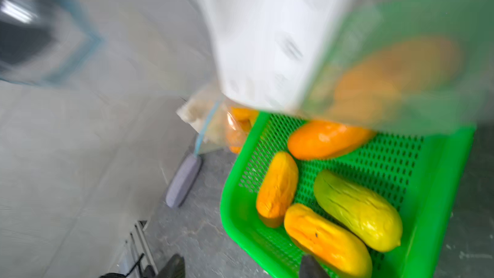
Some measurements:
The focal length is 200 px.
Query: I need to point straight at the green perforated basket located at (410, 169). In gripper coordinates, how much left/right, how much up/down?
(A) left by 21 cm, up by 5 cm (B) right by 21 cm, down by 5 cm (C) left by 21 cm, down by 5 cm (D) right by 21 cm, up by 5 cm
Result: (B) right by 21 cm, down by 5 cm
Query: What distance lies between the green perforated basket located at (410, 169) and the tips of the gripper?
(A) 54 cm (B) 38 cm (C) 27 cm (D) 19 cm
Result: (C) 27 cm
